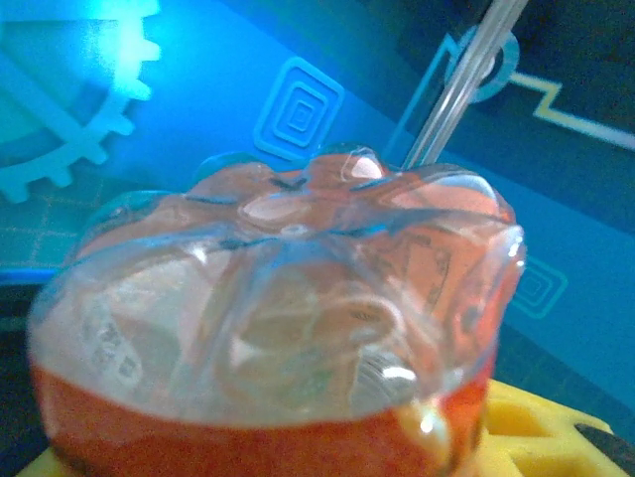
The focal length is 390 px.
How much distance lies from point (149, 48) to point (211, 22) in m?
0.065

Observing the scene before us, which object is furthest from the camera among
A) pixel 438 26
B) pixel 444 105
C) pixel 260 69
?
pixel 444 105

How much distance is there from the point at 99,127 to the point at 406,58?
1.378ft

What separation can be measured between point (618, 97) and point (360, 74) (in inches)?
13.73

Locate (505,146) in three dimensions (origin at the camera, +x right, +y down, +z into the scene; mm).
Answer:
(295, -143, 602)

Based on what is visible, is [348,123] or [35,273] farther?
[348,123]

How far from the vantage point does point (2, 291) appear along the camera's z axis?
1.169 ft

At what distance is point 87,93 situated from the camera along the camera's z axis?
323mm

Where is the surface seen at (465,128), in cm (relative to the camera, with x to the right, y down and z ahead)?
(24.9, -18.3, 64.4)

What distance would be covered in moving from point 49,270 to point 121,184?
0.360 ft

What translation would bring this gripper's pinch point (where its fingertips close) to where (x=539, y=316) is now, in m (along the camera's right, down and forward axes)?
(0.319, 0.079, 0.459)

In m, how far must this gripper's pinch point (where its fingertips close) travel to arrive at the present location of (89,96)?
0.339

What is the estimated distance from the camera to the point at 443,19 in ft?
1.852

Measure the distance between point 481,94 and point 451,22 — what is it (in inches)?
4.85

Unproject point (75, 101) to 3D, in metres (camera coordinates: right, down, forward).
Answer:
(-0.202, -0.114, 0.320)

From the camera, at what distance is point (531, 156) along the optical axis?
1.894ft

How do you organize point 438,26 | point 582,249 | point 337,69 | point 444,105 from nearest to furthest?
point 337,69 → point 582,249 → point 438,26 → point 444,105

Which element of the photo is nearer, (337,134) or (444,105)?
(337,134)

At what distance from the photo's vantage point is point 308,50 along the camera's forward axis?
0.442 m

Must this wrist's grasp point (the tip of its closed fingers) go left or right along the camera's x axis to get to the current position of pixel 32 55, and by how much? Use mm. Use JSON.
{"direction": "left", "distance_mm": 215}

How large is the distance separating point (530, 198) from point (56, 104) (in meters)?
0.595

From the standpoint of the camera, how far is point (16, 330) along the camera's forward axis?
383mm

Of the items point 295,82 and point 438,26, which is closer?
point 295,82

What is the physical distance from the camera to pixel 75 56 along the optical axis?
30.4cm

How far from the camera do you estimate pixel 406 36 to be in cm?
53.4

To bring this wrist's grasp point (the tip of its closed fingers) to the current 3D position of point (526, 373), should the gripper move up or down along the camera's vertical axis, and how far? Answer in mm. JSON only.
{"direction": "down", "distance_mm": 162}

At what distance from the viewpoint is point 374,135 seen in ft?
1.947
